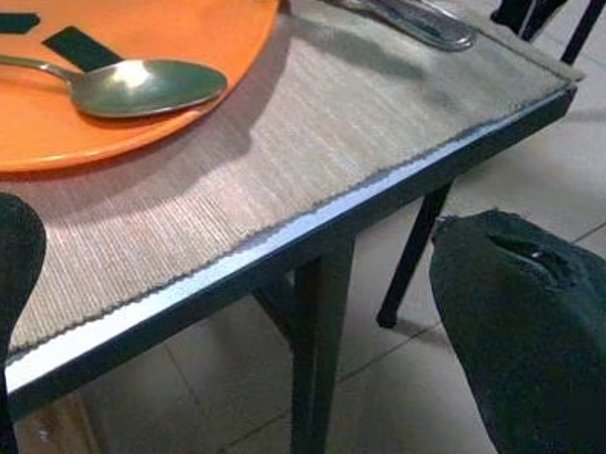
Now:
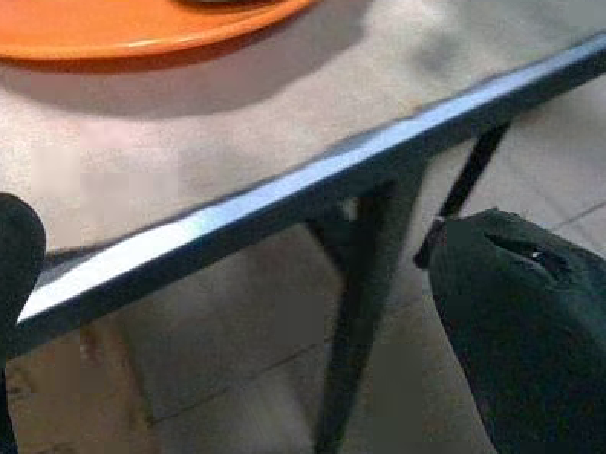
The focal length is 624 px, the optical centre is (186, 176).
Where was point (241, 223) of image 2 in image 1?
[158, 318]
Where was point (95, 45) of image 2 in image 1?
[22, 157]
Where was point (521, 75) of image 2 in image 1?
[408, 166]
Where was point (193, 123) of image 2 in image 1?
[114, 224]
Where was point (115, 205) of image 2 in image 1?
[41, 307]
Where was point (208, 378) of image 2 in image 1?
[178, 453]
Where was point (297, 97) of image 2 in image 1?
[209, 195]
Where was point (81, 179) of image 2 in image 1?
hidden
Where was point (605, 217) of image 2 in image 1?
hidden
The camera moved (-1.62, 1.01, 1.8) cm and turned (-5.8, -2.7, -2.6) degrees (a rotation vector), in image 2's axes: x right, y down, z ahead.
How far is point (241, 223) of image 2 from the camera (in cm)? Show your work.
Match in image 1: (158, 318)
Lens distortion: small
With the camera's turn undone = (158, 318) rotated by (5.8, 2.7, 2.6) degrees = (183, 252)
Shift in x = 183 - 241 = -58 px
Pixels from centre = 183 - 186 = -3 px
Depth = (focal length × move right - pixels from centre × move ahead) / shift = (624 × (-1.62) - (-3) × 1.8) / (-58) = (-1010.88 - (-5.4)) / (-58) = -1005.48 / (-58) = 17.3 cm
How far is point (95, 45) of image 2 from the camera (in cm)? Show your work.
Match in image 1: (22, 157)
Lens distortion: small
With the camera's turn undone = (22, 157) rotated by (5.8, 2.7, 2.6) degrees = (54, 87)
Shift in y = 87 - 45 = 42 px
Pixels from centre = 87 - 176 = -89 px
Depth = (focal length × move down - pixels from centre × move ahead) / shift = (624 × 1.01 - (-89) × 1.8) / 42 = (630.24 - (-160.2)) / 42 = 790.44 / 42 = 18.8 cm
